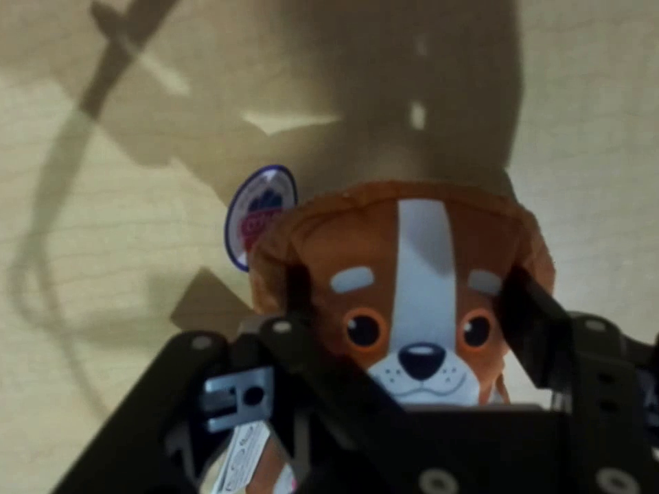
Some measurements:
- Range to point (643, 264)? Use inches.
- 8 inches
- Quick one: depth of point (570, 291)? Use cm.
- 20 centimetres
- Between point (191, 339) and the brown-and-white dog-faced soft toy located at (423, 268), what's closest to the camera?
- point (191, 339)
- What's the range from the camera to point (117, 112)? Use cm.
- 17 centimetres
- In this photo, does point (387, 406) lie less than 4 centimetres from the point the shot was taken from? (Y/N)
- N
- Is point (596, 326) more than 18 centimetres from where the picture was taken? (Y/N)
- N
